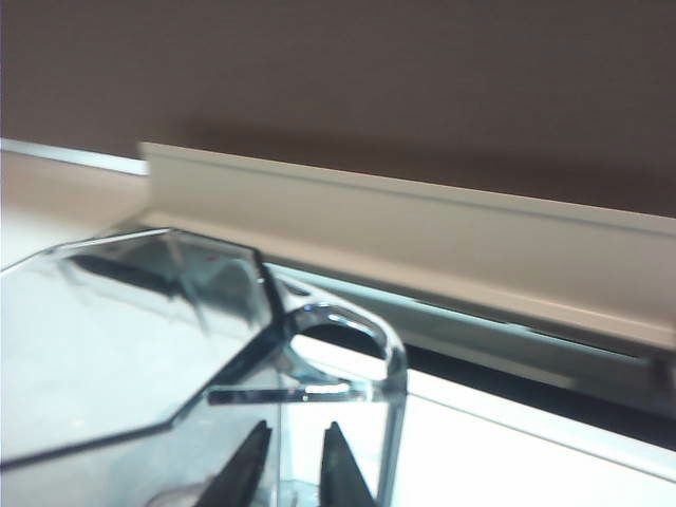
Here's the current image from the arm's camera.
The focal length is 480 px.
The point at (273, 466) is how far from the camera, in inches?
7.3 in
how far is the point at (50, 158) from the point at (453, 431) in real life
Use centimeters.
50.9 cm
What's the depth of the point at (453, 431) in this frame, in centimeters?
19.7 cm
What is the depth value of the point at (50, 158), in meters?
0.515 m
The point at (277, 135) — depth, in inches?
13.8 in
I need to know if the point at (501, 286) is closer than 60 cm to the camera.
Yes
